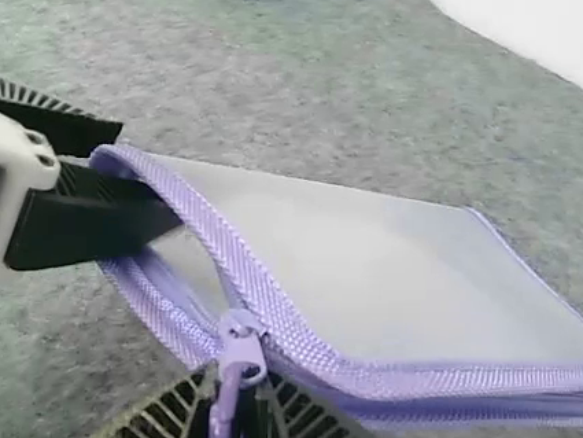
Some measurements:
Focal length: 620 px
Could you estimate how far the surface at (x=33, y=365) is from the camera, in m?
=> 0.258 m
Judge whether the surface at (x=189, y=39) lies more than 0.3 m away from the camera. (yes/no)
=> yes
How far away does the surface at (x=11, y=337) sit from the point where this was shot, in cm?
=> 26.7 cm
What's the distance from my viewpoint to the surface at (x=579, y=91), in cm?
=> 46.3 cm
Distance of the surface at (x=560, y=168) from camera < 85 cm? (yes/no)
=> yes
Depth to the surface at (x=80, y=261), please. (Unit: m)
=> 0.175 m
